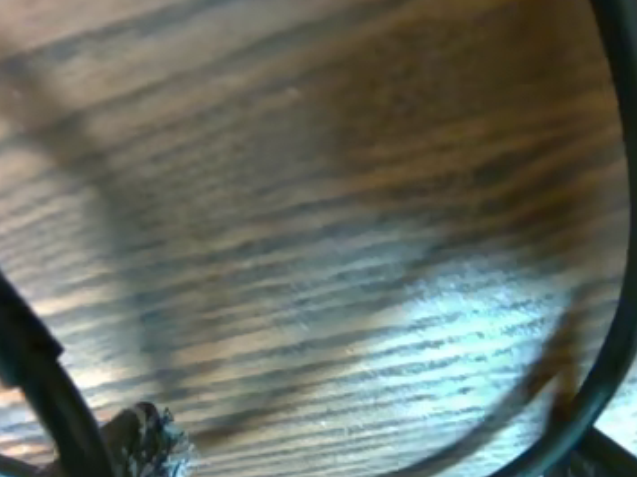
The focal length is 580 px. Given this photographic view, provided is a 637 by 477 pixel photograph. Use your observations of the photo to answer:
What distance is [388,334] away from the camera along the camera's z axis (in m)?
0.090

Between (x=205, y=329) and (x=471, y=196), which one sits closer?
(x=471, y=196)

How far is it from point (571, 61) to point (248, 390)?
73 mm

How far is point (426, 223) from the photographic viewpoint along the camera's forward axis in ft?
0.256

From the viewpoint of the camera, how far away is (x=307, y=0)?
0.066 meters

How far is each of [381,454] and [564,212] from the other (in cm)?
5.7

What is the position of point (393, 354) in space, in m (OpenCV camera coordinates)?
(0.012, 0.018, 0.092)

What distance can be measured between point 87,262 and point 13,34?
0.114ft

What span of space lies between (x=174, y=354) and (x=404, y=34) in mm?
65

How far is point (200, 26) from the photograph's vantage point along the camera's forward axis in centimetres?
7.0

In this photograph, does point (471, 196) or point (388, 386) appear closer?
point (471, 196)

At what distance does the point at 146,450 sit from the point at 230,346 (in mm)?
20

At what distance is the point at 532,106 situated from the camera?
6.7 cm

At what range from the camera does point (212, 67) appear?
0.237 feet

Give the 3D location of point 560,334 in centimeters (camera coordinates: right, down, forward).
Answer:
(3.6, 1.4, 8.3)

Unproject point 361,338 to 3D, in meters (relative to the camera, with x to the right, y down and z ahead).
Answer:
(0.007, 0.016, 0.091)

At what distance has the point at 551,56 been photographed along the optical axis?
63 mm

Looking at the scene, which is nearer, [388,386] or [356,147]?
[356,147]

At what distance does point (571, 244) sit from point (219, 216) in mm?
49

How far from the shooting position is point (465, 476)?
10.4 cm

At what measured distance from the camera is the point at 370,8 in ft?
0.213
